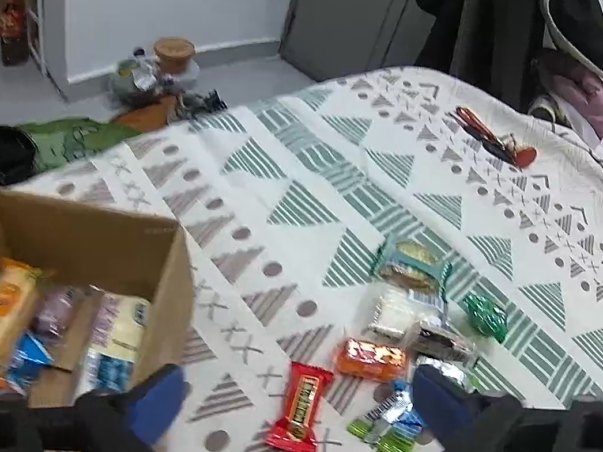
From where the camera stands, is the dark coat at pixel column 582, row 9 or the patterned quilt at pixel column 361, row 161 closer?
patterned quilt
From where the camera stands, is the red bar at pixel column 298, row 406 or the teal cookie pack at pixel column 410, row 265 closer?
red bar
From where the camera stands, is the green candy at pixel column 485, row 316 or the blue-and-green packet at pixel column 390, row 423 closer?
blue-and-green packet
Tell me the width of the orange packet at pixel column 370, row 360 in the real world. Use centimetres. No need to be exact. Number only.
3
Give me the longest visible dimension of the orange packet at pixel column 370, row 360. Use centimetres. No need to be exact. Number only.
5
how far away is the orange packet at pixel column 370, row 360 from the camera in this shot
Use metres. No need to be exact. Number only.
0.31
